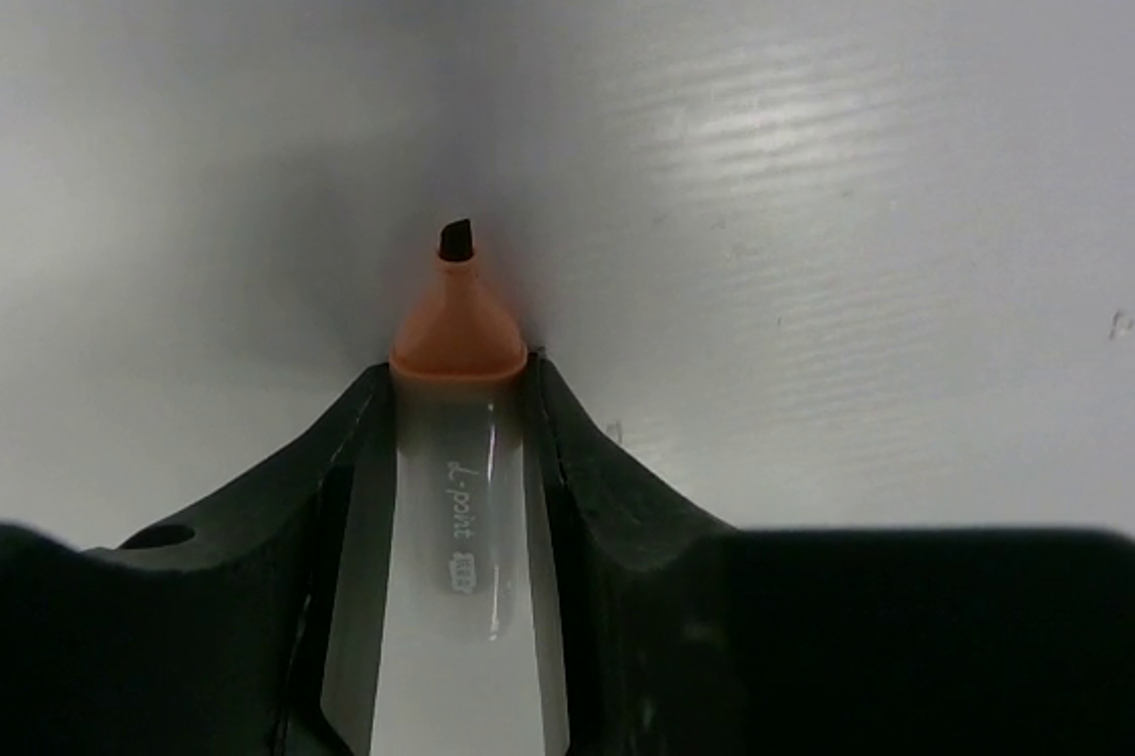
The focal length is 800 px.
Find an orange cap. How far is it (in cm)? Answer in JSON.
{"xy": [457, 335], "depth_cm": 13.1}
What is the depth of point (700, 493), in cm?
17.2
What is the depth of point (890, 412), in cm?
15.7
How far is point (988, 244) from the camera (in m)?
0.135
